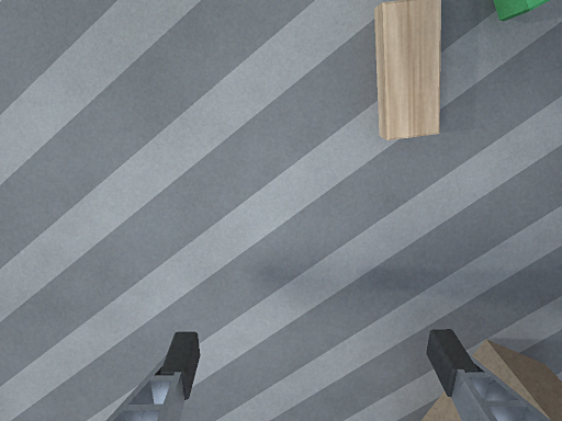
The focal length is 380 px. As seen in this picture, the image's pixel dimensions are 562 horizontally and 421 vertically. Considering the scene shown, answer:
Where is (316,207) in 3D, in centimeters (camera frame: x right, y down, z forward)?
(1.4, -0.1, 14.8)

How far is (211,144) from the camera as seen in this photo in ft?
0.46

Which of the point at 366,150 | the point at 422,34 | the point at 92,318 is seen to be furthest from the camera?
the point at 92,318

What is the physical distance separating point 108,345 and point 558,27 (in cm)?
21.4

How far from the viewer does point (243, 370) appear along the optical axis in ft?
0.57

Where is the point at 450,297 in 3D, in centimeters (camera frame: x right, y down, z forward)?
(7.3, 3.8, 16.3)

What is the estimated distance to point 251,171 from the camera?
0.468ft

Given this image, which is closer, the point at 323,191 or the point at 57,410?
the point at 323,191

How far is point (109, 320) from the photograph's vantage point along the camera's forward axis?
0.538ft

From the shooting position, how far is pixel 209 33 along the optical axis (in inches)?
4.97

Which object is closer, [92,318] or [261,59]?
[261,59]

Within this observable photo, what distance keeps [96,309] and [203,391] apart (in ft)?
0.21

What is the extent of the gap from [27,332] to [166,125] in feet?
0.37

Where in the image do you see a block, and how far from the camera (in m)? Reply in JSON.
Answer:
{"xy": [408, 67], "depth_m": 0.120}

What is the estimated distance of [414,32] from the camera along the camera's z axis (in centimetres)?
11.6

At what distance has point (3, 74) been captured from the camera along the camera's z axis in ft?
0.42

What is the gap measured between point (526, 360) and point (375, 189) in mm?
107

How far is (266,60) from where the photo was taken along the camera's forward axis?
13.0 cm
